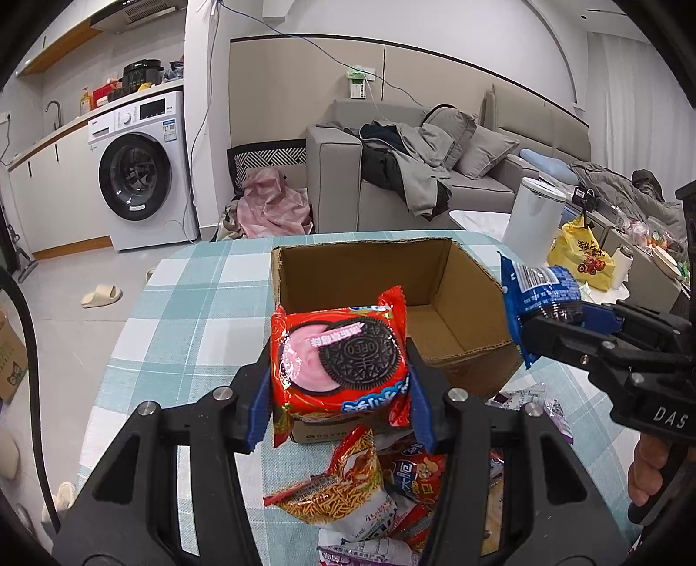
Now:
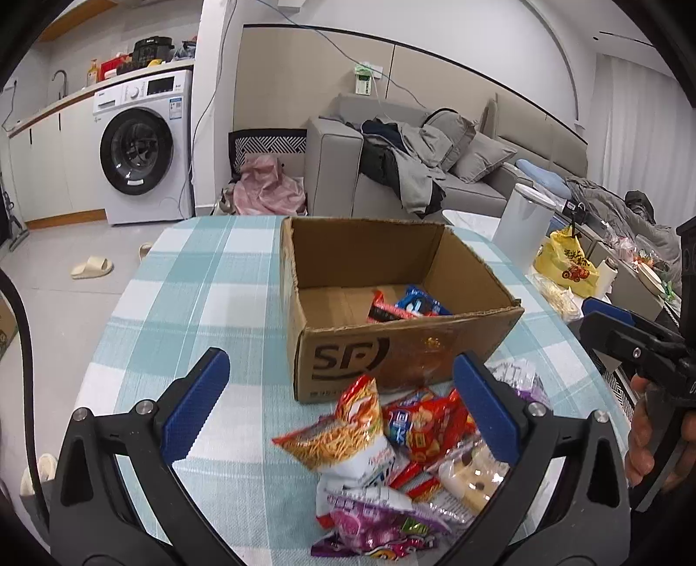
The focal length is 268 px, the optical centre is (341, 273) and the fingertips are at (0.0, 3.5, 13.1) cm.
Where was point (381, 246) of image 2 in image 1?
[378, 269]
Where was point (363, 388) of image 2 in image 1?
[359, 440]
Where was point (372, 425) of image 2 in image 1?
[368, 482]
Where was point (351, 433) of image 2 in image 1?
[346, 492]
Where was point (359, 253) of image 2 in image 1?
[356, 278]
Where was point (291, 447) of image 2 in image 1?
[284, 506]
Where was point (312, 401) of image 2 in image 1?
[312, 442]
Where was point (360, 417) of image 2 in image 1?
[355, 475]
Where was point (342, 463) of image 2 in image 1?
[338, 520]
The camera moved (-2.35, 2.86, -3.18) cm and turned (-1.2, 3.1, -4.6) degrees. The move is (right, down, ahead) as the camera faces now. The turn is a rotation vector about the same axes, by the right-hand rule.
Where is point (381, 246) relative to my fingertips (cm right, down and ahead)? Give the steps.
Same point in image 1: (378, 269)
Lens distortion: small
Without the rotation = (378, 269) rotated by (1.2, -3.1, 4.6) degrees = (364, 266)
Disparity in y = 266 - 246 = 20 px
Pixels from centre = 266 - 273 = -7 px
Depth = (focal length · move down - pixels from centre · move ahead) / disparity = (268 · 2.86 - (-7) · (-3.18)) / 20 = (766.48 - 22.26) / 20 = 744.22 / 20 = 37.2 cm
Right of the camera = (x - centre x) · depth / focal length = (381 - 341) · 37.2 / 268 = 5.6 cm
Down from the camera = (y - centre y) · depth / focal length = (246 - 273) · 37.2 / 268 = -3.7 cm
From the fingertips = (right, down, depth) - fingertips = (5.6, -3.7, 37.2) - (0.0, 3.5, 13.1) = (5.6, -7.2, 24.1) cm
Between the fingers? no
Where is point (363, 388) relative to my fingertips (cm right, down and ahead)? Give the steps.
Same point in image 1: (359, 440)
Lens distortion: too large to triangulate
Depth by eye ≈ 21.4 cm
Right of the camera ≈ 1.9 cm
Down from the camera ≈ 9.9 cm
From the fingertips = (right, down, depth) - fingertips = (1.9, 9.9, 21.4) - (0.0, 3.5, 13.1) = (1.9, 6.4, 8.3) cm
Between the fingers? no
